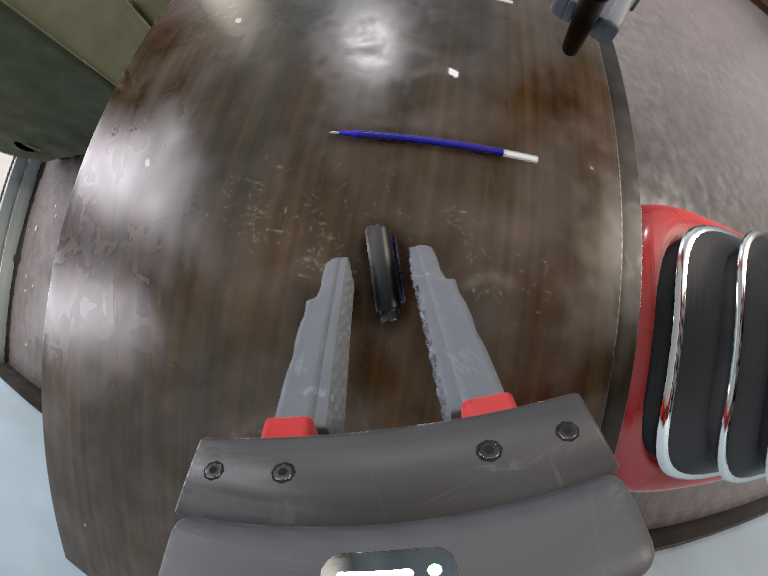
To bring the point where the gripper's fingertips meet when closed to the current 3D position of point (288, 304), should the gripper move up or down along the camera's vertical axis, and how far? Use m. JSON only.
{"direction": "down", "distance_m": 0.019}

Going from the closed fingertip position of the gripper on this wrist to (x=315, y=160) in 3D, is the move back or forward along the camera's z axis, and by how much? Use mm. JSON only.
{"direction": "forward", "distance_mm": 28}

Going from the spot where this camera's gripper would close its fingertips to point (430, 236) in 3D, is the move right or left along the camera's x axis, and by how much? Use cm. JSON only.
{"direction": "right", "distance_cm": 2.7}

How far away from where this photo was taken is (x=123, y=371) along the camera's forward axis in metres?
0.188

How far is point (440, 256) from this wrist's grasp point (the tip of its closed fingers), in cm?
3.7

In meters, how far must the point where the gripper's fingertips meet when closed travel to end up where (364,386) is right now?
0.064

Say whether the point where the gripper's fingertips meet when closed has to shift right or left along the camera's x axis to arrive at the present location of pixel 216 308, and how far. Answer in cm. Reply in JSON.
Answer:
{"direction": "left", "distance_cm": 9.8}

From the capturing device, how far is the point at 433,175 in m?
0.190

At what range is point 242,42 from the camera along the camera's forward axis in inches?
8.44

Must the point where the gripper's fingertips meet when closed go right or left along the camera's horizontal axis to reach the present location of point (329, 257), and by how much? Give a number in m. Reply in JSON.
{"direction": "left", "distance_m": 0.028}

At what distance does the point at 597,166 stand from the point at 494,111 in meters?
0.076

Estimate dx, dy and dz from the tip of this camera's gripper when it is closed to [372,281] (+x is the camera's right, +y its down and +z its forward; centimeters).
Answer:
(-0.4, 0.7, 0.9)

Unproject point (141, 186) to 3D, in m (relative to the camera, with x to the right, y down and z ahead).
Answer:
(-0.179, -0.075, 0.204)

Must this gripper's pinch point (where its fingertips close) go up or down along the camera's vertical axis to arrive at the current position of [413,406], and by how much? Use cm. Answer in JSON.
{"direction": "down", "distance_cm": 7.3}

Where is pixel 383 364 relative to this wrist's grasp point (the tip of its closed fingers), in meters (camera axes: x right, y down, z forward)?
(0.001, 0.051, 0.012)

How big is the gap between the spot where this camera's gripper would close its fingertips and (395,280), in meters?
0.012

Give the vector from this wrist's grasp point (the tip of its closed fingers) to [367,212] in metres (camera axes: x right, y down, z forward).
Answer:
(-0.008, -0.032, 0.022)

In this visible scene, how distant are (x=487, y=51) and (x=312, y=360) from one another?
0.236 metres

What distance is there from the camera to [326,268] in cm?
15.6

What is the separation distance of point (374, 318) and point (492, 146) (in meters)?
0.124
